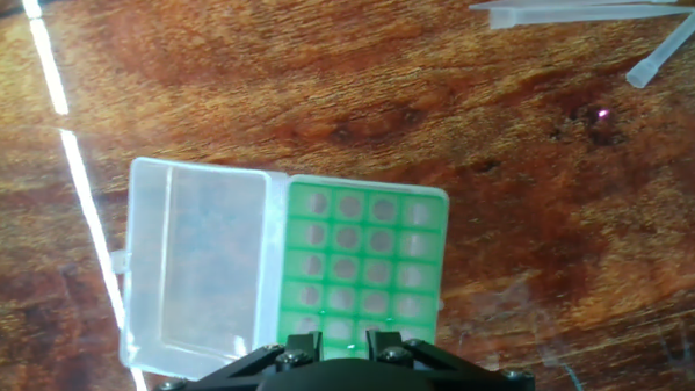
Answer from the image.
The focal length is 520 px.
- Looking at this photo, would you say the rack at (362, 270) is nearer to the camera than pixel (103, 353)?
(1) No
(2) Yes
- 2
- What's the range from the camera to pixel (485, 169)?
(1) 185 cm
(2) 40 cm
(3) 86 cm
(4) 19 cm
- 2
- Depth to pixel (224, 277), please.
(1) 41 cm
(2) 20 cm
- 1
- How far does the camera sit from pixel (2, 319)?
(1) 79 cm
(2) 43 cm
- 2
- Using depth, how far is pixel (485, 169) from the rack at (362, 270)?
(1) 4 cm
(2) 2 cm
(3) 17 cm
(4) 8 cm
- 3
- Find the real distance, not the image one, between pixel (224, 277) and pixel (689, 122).
(1) 18 cm
(2) 37 cm
(3) 4 cm
(4) 8 cm
- 2
